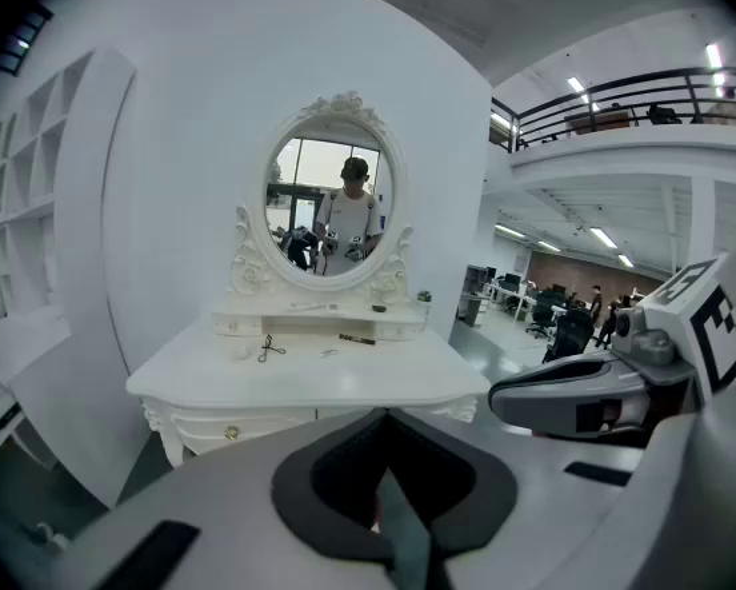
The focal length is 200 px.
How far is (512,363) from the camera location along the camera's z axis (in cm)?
250.8

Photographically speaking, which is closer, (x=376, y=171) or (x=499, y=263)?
(x=376, y=171)

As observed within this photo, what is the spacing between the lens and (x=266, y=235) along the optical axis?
0.652 meters

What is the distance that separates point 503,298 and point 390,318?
588.4 cm

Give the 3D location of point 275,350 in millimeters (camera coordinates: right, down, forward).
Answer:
(-277, 160, 559)

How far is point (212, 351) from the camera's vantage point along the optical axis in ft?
1.618

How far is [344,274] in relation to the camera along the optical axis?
2.450ft

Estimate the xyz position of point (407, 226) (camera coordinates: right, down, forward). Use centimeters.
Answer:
(14.3, -25.8, 72.4)

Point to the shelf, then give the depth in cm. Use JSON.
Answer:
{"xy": [244, 325], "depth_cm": 59.7}

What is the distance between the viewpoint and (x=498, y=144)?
2326 millimetres

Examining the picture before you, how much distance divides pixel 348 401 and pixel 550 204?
14.781 ft

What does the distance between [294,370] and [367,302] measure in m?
0.393

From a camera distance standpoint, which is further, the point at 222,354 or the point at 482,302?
the point at 482,302

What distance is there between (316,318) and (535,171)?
3.397 meters

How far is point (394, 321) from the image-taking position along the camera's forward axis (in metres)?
0.684

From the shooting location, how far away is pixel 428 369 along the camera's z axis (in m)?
0.561

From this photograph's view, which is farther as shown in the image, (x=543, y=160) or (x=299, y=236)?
(x=543, y=160)

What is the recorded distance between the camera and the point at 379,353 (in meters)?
0.622
